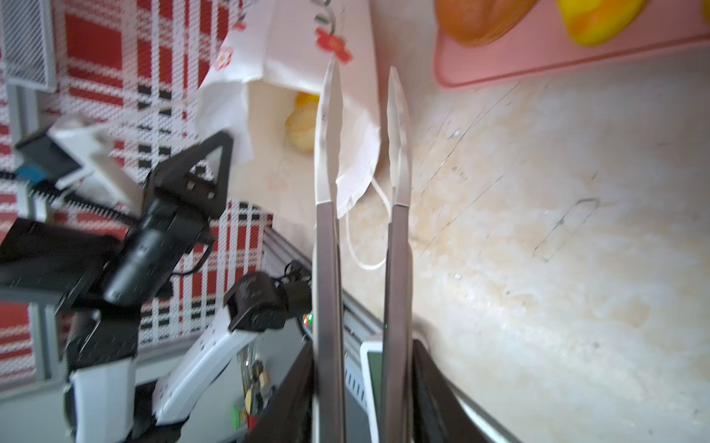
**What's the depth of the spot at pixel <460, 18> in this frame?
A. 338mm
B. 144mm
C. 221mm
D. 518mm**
C

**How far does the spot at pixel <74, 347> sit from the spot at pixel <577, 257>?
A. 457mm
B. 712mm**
A

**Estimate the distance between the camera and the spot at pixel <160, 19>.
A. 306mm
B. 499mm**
B

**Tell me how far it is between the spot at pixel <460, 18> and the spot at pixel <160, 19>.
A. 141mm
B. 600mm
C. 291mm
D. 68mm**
B

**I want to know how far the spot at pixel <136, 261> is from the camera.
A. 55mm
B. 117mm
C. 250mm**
C

